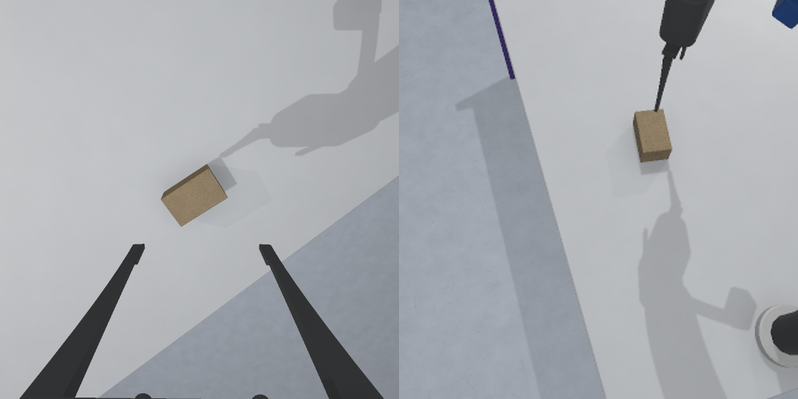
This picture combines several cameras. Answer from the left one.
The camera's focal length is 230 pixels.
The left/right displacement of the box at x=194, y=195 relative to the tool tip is 1.0 centimetres left.
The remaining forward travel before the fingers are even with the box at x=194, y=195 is 13.6 centimetres.
